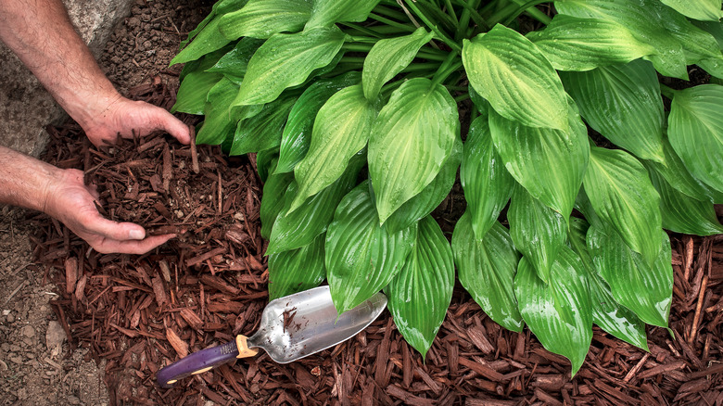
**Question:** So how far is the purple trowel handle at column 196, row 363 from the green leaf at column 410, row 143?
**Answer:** 393 millimeters

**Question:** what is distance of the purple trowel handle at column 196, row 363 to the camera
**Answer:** 701 millimeters

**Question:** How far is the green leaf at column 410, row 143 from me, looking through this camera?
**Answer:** 611 millimeters

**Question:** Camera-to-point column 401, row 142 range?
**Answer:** 611 millimeters

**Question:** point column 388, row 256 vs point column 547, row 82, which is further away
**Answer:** Point column 388, row 256

